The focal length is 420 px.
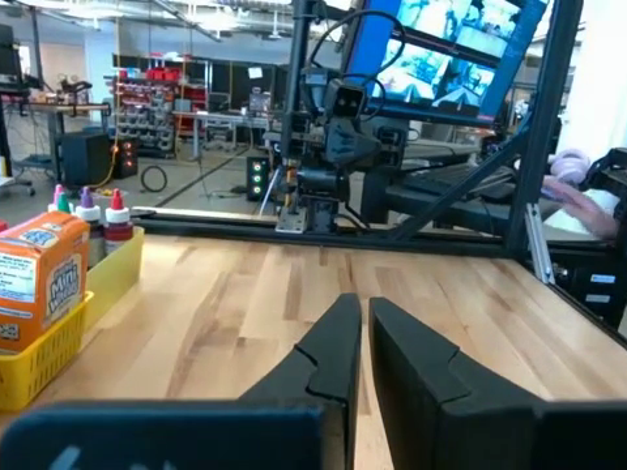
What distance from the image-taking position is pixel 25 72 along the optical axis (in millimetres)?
3355

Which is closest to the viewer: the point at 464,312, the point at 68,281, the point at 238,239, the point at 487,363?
the point at 68,281

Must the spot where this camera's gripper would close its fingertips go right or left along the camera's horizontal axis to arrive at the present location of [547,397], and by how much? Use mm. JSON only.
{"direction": "right", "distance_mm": 175}

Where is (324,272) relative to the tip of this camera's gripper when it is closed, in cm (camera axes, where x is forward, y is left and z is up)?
(39.6, 0.0, -2.4)

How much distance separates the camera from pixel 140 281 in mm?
450

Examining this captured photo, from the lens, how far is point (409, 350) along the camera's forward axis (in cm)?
7.4

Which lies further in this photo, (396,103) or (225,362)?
(396,103)

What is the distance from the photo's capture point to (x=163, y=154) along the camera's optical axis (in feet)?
12.723

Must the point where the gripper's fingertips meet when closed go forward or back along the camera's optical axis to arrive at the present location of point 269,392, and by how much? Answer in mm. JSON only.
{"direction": "back", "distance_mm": 49}

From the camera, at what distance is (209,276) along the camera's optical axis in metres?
0.474

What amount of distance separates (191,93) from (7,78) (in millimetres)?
1360

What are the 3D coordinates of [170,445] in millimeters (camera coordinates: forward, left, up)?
(35, 12, -18)

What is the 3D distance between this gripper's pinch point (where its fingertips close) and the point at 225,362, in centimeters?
26.2

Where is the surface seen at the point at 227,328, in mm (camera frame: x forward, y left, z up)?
(387, 78, -85)

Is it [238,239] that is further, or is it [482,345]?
[238,239]

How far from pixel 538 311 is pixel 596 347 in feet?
0.226

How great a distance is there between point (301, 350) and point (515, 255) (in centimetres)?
67.7

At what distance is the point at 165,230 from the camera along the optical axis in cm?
58.4

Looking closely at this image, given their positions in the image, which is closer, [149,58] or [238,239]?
[238,239]

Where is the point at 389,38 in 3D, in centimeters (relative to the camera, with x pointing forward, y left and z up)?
(57.1, -10.4, 26.7)

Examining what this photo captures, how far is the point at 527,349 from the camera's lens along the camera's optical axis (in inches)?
15.29

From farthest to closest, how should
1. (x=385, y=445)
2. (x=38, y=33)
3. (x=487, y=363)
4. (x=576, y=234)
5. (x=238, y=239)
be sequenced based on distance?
(x=38, y=33), (x=576, y=234), (x=238, y=239), (x=487, y=363), (x=385, y=445)

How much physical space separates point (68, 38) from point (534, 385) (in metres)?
4.402

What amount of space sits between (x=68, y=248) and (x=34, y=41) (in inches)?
164.94

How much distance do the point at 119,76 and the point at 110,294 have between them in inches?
151.53

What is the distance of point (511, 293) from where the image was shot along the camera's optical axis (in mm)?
492

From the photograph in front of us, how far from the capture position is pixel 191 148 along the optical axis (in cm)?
398.5
